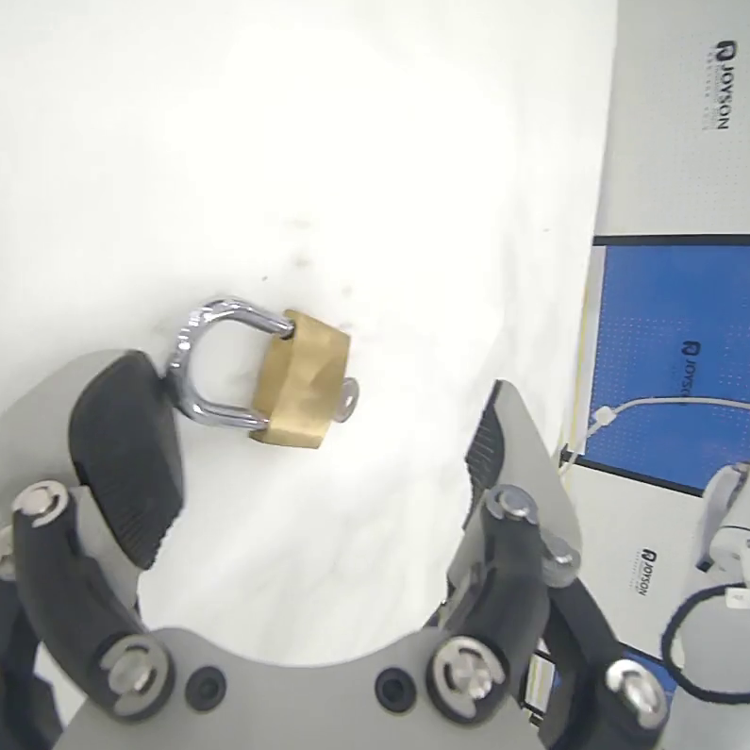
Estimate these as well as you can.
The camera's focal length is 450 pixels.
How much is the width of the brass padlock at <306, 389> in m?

0.041 m

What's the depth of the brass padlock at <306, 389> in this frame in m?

0.161 m

